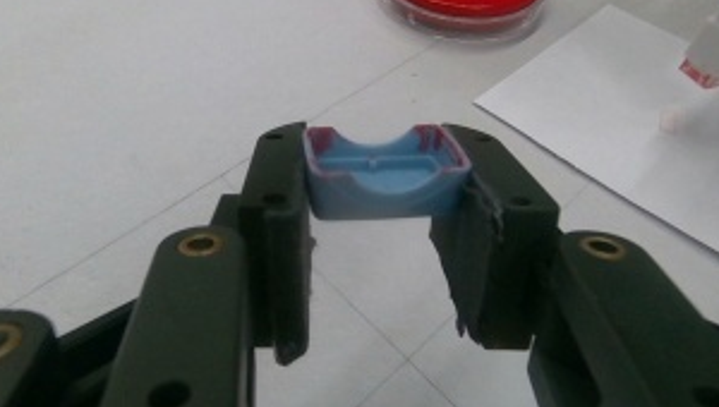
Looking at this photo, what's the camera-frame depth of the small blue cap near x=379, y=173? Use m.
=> 0.077
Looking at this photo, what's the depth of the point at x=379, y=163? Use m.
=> 0.077
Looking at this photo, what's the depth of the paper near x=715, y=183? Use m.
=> 0.193
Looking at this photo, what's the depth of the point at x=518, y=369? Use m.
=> 0.148
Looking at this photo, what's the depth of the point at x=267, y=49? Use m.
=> 0.233
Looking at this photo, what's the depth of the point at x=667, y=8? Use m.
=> 0.264
